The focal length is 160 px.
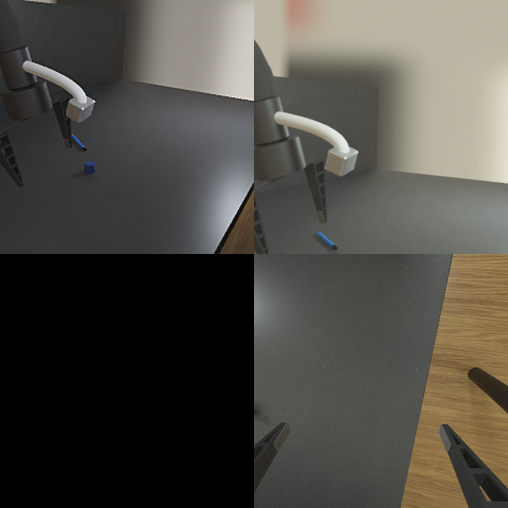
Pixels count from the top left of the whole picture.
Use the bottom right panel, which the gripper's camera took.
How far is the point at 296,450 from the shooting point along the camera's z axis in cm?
37.5

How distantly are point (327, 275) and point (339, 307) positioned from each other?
0.151ft

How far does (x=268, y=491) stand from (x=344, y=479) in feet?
0.87

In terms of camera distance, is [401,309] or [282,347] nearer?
[401,309]

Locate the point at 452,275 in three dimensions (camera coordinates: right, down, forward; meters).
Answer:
(0.402, -0.594, 0.906)

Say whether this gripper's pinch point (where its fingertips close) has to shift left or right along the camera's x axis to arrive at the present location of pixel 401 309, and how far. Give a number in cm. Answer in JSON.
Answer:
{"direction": "right", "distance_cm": 4.2}

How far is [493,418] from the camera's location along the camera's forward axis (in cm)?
114.0

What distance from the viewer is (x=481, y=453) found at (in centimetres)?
124.5

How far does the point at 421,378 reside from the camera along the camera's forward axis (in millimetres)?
266

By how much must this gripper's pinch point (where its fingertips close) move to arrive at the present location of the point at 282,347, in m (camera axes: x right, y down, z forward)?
(-0.170, -0.096, 0.177)

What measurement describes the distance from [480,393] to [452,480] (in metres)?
0.81

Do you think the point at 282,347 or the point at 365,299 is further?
the point at 282,347

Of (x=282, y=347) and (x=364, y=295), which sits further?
(x=282, y=347)

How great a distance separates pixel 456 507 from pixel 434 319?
1.85 meters

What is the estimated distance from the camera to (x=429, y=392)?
1.15 meters

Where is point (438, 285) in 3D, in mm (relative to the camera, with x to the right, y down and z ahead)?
(78, -131, 220)

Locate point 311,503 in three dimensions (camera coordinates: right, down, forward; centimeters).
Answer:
(-19.2, 33.7, 43.4)

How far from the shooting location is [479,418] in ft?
3.80

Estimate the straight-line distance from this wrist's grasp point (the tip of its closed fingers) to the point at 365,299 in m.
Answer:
0.20

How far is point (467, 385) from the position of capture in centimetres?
109.4

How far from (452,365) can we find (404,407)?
0.90 metres

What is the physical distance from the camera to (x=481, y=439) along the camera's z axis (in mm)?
1208

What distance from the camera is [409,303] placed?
0.764 ft

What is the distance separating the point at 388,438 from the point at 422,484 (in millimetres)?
1444
